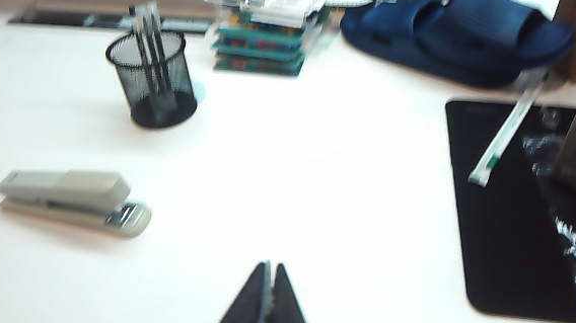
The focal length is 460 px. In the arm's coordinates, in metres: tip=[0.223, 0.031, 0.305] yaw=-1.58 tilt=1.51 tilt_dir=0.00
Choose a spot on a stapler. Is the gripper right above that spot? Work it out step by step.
Stapler: at (73, 203)
Going straight down, the gripper lands: below the image
Error right in the image ≈ -0.251 m
Error up in the image ≈ 0.257 m
Image right, in the arm's axes = (cos(yaw), sin(yaw)) = (cos(-1.58), sin(-1.58)) = (-0.009, -1.000)
Image up, in the arm's axes = (-sin(yaw), cos(yaw)) = (1.000, -0.009)
Move = error right × image right + error up × image up = -0.251 × (-0.009, -1.000) + 0.257 × (1.000, -0.009) = (0.259, 0.249) m
Goal = tip + move = (0.223, 0.031) + (0.259, 0.249) = (0.482, 0.280) m
Length of the move = √(0.259² + 0.249²) = 0.359 m
Lined up (within 0.02 m)? 0.359 ≥ 0.02, so no
